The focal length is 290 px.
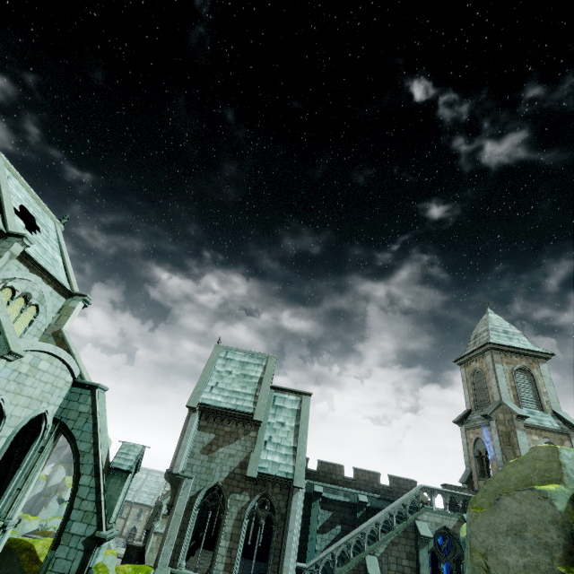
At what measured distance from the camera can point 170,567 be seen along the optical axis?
16.4 m

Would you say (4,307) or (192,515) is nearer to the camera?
(4,307)

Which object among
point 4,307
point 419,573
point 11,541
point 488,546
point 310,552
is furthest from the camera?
point 310,552

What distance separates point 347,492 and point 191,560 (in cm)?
1246

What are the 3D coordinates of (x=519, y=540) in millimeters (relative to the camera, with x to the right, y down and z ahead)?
(7489, 8152, 9234)

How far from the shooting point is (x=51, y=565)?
12.2 m

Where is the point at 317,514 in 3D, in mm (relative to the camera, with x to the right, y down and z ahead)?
(2195, 16128, 20359)

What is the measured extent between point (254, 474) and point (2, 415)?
1349 cm

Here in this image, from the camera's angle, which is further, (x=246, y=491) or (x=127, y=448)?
(x=246, y=491)

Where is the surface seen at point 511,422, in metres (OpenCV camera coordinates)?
(17.34, 10.49, 22.16)

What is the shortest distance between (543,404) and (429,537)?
14.9m

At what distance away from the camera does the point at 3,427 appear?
12266mm

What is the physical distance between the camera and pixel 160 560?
16266 millimetres

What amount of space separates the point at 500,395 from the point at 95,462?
94.6 ft

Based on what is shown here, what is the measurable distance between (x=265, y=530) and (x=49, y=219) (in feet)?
103

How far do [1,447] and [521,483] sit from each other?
836 inches

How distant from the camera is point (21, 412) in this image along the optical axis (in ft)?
43.3

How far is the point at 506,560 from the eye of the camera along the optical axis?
9.22 metres

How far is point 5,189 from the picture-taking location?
16.0 meters

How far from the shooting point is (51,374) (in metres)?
14.5

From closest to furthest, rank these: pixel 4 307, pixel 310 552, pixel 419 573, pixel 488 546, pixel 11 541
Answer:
pixel 488 546 → pixel 4 307 → pixel 11 541 → pixel 419 573 → pixel 310 552

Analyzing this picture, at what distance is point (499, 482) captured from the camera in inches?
447

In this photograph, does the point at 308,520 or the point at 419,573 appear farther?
the point at 308,520
